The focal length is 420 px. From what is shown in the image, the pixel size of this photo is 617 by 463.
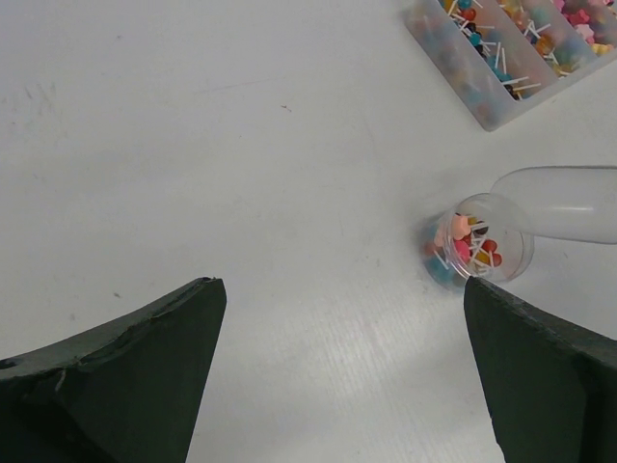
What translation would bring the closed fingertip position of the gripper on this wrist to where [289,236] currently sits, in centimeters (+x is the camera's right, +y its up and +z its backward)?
(-2.9, 1.5, -24.5)

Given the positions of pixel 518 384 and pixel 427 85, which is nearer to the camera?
pixel 518 384

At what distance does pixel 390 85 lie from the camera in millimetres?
463

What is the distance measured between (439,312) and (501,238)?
0.09 metres

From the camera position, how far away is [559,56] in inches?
18.94

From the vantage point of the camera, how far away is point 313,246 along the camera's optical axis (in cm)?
39.4

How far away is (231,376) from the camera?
1.150 ft

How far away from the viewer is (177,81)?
0.43 meters

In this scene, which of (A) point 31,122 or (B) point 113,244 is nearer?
(B) point 113,244

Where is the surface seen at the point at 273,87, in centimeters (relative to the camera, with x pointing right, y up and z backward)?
(-3.6, 15.0, -44.2)

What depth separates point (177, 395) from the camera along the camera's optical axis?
0.11 meters

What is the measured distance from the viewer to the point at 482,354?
0.12 meters

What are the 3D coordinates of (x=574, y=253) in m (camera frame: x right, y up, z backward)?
(0.288, -0.023, -0.428)

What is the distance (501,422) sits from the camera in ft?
0.36

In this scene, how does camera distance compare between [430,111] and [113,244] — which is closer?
[113,244]

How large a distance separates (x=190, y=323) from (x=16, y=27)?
44.8 cm

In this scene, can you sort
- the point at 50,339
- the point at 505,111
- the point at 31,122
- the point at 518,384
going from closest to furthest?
the point at 518,384
the point at 50,339
the point at 31,122
the point at 505,111

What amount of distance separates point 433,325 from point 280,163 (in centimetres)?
21.4

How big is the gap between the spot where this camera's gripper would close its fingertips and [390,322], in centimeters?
24.9

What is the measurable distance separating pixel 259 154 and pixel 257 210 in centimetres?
5.8

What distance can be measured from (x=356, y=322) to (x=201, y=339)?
26.2 cm

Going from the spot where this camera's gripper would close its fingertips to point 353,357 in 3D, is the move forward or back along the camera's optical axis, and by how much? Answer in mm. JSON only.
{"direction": "forward", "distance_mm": 218}

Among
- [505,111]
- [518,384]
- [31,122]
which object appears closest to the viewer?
[518,384]

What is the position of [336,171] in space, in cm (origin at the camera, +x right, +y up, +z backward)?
(2.9, 6.0, -42.1)

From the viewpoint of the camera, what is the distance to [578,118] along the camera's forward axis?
19.20 inches

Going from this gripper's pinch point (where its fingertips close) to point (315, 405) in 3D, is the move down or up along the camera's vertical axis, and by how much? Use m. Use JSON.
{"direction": "down", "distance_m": 0.126}

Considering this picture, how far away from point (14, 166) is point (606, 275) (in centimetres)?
58.9
